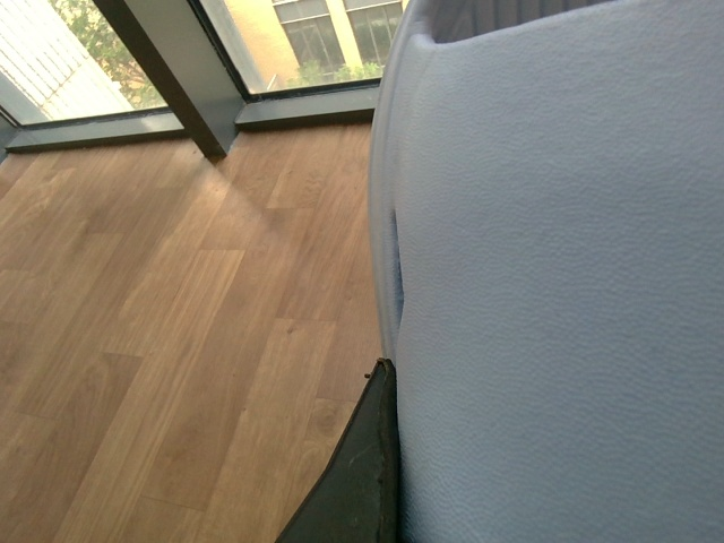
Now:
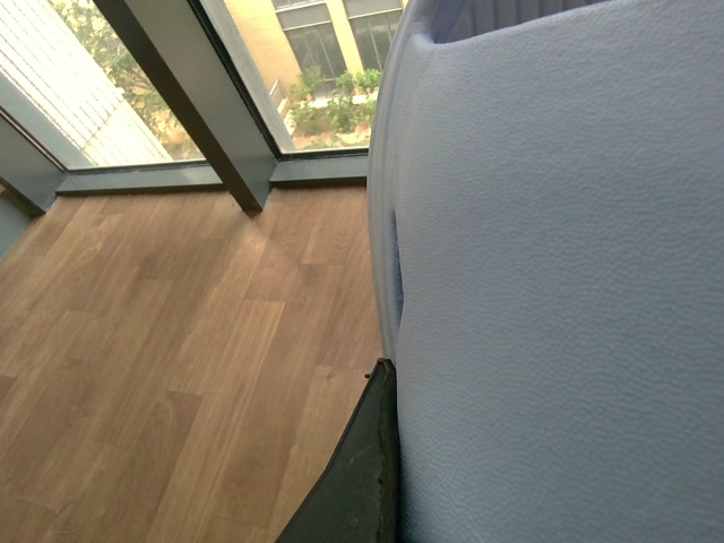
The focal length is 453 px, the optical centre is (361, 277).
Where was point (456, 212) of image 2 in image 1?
moved
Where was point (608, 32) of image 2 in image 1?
moved
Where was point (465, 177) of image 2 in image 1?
moved
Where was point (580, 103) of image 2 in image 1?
moved
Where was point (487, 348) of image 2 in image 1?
moved
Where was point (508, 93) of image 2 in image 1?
moved
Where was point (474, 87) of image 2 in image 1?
moved
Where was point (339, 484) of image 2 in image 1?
on the gripper
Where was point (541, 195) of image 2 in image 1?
moved
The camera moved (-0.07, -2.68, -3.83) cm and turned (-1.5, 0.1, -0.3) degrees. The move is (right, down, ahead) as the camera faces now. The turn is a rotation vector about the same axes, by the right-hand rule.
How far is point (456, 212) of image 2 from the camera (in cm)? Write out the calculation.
Same point in image 1: it moved, so can't triangulate
Depth by eye ≈ 6.9 cm
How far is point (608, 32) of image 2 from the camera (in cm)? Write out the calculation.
Same point in image 1: it moved, so can't triangulate
Depth by eye ≈ 6.0 cm
